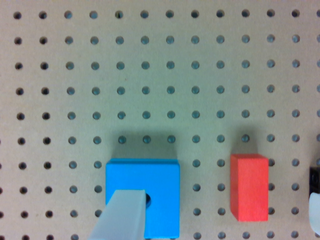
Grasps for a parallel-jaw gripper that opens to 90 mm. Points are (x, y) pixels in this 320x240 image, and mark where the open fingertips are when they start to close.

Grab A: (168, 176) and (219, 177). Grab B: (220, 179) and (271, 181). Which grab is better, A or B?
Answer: B

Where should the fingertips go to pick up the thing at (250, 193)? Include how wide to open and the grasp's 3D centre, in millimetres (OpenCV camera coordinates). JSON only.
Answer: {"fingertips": [[220, 183], [271, 183]], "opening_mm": 50, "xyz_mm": [84, 63, 303]}

